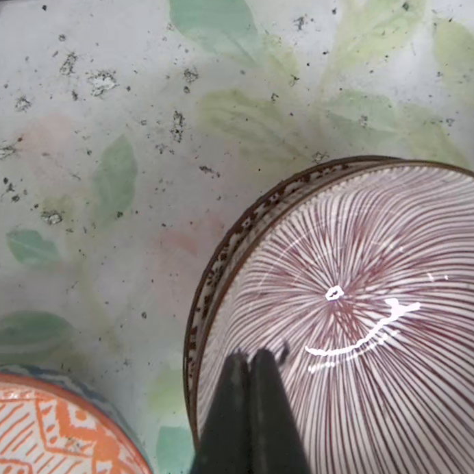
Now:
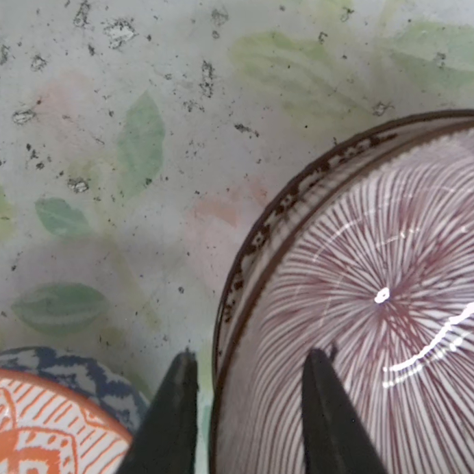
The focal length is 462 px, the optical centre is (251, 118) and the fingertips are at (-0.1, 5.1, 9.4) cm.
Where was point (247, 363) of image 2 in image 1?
[218, 343]
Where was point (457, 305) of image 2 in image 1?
[390, 309]
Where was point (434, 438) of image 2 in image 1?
[360, 412]
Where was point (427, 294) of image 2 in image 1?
[368, 298]
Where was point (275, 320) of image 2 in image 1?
[245, 298]
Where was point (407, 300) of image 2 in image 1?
[352, 300]
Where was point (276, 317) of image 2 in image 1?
[246, 296]
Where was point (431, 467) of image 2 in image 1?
[355, 435]
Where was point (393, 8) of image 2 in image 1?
[329, 79]
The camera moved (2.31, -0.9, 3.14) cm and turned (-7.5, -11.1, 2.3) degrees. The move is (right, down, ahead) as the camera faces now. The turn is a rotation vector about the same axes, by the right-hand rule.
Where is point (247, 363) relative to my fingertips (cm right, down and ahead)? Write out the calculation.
Same point in image 1: (218, 343)
Lens distortion: small
With the camera's turn undone = (218, 343) rotated by (7.5, 11.1, -2.3) degrees = (315, 273)
Disparity in y = 273 - 363 = -90 px
Pixels from centre = 273 - 118 = 155 px
Depth = (focal length * move down - pixels from centre * move ahead) / disparity = (462 * (-0.9) - 155 * 3.14) / (-90) = (-415.8 - 486.7) / (-90) = -902.5 / (-90) = 10.0 cm
Right of the camera ~ -0.1 cm
Down from the camera ~ 5.0 cm
Offset = (right, down, depth) - fingertips = (-0.1, 5.0, 10.0) - (-0.1, 5.1, 9.4) = (0.0, -0.1, 0.6) cm
If I closed now, would that point be between the fingertips? maybe
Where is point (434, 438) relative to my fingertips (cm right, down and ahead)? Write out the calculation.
Same point in image 1: (360, 412)
Lens distortion: small
With the camera's turn undone = (360, 412) rotated by (7.5, 11.1, -2.3) degrees = (459, 343)
Disparity in y = 343 - 438 = -95 px
Pixels from centre = 343 - 118 = 225 px
Depth = (focal length * move down - pixels from centre * move ahead) / disparity = (462 * (-0.9) - 225 * 3.14) / (-95) = (-415.8 - 706.5) / (-95) = -1122.3 / (-95) = 11.8 cm
Right of the camera ~ 4.7 cm
Down from the camera ~ 7.7 cm
Offset = (right, down, depth) - fingertips = (4.7, 7.7, 11.8) - (-0.1, 5.1, 9.4) = (4.8, 2.6, 2.4) cm
If I closed now, would that point be between the fingertips? no
